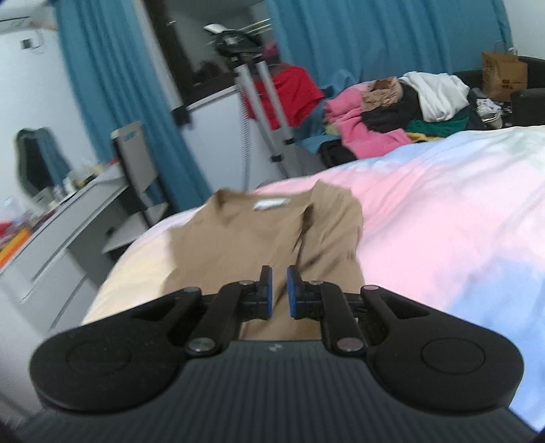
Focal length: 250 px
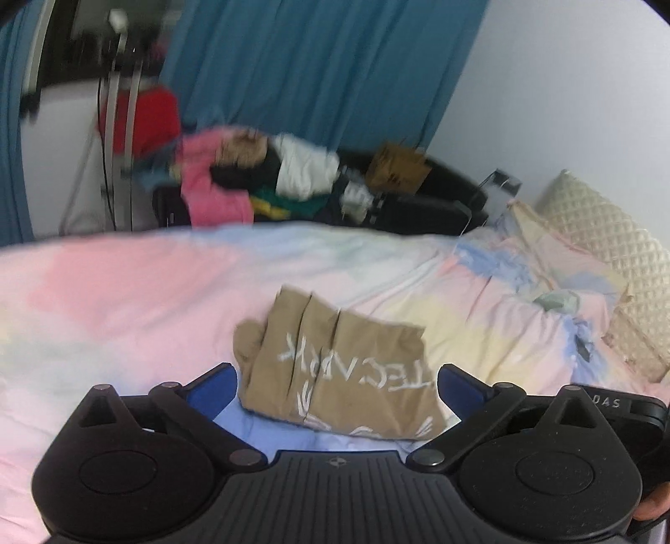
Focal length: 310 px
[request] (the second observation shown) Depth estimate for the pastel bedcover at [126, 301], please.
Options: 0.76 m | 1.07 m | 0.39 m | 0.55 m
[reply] 0.39 m
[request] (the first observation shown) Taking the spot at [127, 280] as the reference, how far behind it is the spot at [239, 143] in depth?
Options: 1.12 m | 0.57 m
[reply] 1.12 m
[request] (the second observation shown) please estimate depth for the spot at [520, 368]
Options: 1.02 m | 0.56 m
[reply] 0.56 m
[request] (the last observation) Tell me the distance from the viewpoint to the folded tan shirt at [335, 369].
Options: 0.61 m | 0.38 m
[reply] 0.38 m
